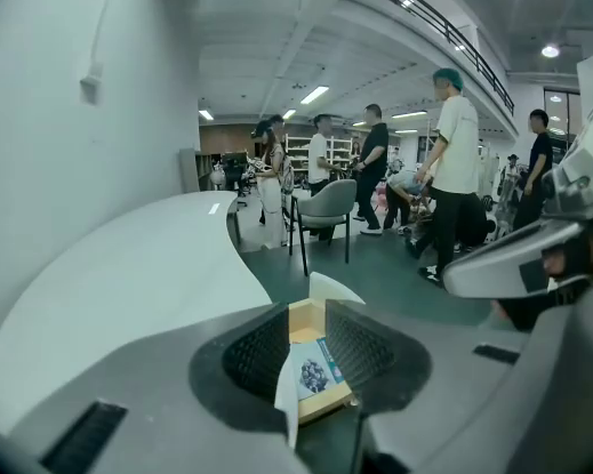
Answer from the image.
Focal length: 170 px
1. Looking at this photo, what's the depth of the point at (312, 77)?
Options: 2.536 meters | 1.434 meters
2.536 meters
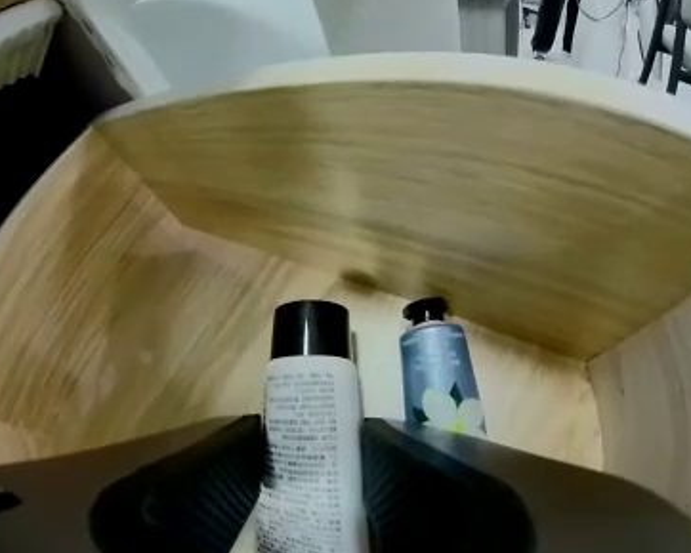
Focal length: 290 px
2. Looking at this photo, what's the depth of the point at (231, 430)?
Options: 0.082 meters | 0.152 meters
0.082 meters
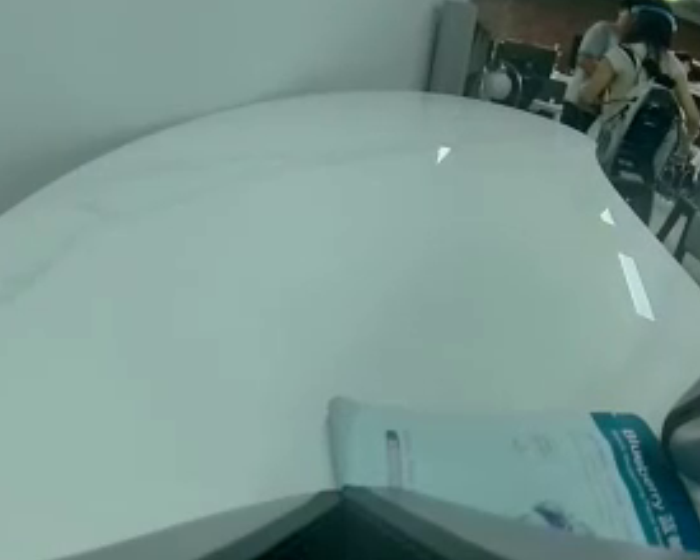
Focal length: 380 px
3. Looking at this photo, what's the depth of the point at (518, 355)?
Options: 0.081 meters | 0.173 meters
0.173 meters
